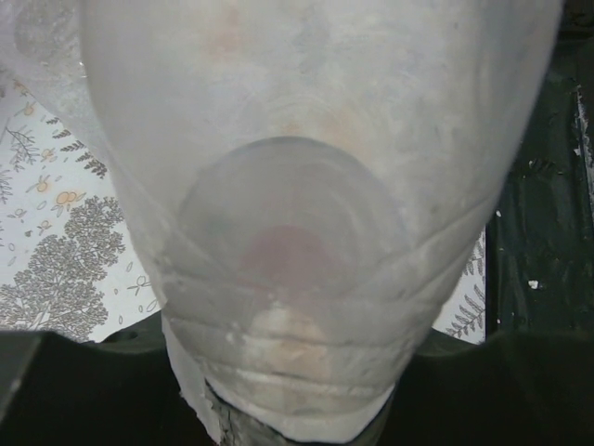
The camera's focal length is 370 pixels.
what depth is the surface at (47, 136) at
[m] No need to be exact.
0.32

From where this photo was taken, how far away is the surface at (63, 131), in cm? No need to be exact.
32

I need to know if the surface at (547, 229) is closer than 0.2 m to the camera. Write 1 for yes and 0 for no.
0

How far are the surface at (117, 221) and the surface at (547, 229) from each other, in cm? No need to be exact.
31

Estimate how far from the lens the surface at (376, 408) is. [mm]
50

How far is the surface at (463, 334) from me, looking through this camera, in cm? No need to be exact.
23

